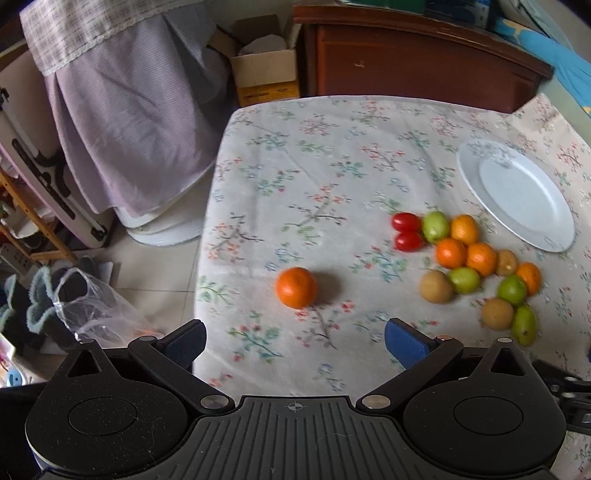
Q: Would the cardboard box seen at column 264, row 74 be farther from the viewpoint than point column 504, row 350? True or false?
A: True
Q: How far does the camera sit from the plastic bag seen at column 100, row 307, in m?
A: Approximately 0.432 metres
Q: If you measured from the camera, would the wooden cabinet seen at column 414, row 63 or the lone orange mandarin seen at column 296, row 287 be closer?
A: The lone orange mandarin
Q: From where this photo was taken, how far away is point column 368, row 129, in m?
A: Approximately 0.350 metres
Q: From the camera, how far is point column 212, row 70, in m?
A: Approximately 0.415 metres
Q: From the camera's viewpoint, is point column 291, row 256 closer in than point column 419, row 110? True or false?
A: True
